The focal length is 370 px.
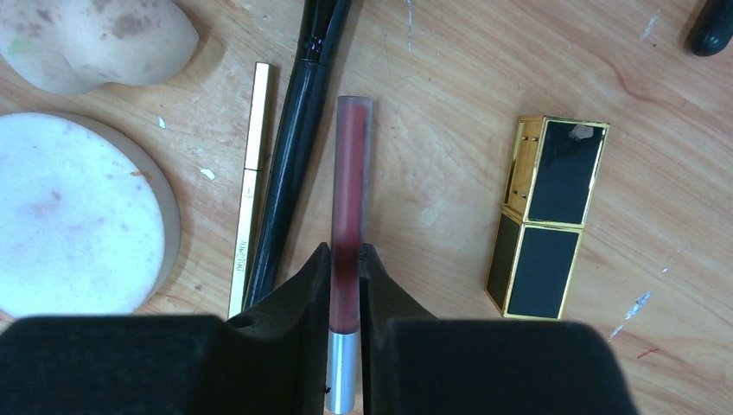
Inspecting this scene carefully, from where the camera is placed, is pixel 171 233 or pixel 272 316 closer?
pixel 272 316

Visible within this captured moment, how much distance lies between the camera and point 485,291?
16.0cm

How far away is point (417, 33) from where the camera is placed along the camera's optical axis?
137 mm

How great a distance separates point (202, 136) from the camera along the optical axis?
14.7 centimetres

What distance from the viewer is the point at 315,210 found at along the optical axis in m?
0.152

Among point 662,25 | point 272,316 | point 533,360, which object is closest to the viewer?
point 533,360

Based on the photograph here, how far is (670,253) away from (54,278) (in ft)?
0.830

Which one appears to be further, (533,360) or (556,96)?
(556,96)

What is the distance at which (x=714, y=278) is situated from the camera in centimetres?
15.7

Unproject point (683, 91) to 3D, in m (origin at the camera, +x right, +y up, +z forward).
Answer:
(0.122, 0.044, 0.141)

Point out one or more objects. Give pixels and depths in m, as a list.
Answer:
- gold pencil (251, 190): 0.146 m
- dark red lip gloss tube (352, 173): 0.138 m
- black brush (294, 156): 0.137 m
- black-gold lipstick (546, 216): 0.129 m

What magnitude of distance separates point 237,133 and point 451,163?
3.37 inches

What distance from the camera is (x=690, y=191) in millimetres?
149

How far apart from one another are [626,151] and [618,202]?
0.021 meters

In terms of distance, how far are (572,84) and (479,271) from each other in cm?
8.2

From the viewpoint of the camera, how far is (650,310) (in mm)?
161

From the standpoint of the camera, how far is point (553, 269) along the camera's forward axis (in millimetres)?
134

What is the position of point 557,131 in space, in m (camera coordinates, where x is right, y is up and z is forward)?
(0.065, 0.024, 0.123)
